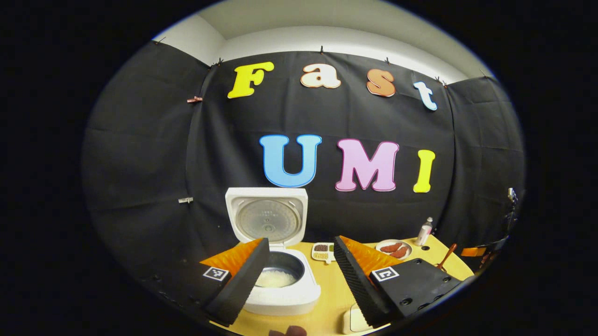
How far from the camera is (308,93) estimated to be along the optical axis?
738 mm

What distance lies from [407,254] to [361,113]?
88.1 cm

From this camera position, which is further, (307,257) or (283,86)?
(283,86)

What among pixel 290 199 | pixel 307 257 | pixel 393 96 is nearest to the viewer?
pixel 290 199

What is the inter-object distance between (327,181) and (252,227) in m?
0.473

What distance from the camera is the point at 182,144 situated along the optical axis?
702mm

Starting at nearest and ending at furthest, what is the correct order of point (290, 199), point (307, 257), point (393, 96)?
1. point (290, 199)
2. point (307, 257)
3. point (393, 96)

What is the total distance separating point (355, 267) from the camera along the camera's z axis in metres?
0.077

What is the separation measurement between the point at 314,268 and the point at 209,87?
134.8 centimetres

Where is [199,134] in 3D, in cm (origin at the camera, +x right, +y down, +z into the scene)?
(-62.7, -26.3, 76.4)

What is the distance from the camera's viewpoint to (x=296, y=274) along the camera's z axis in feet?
1.265

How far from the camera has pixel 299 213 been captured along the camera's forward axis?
436 millimetres

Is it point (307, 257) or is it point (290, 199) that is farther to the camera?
point (307, 257)

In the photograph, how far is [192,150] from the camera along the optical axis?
0.754m

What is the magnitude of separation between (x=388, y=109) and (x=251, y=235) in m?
0.967

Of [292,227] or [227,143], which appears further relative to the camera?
[227,143]

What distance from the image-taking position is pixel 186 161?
0.743m

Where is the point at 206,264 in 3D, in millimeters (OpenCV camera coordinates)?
(-66, 76, 70)

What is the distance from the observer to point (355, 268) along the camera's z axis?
0.076 metres

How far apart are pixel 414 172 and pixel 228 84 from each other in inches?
51.37

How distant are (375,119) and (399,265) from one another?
0.828 metres

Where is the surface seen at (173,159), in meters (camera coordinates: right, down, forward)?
(-0.731, -0.074, 0.643)

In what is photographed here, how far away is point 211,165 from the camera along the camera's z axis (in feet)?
2.592
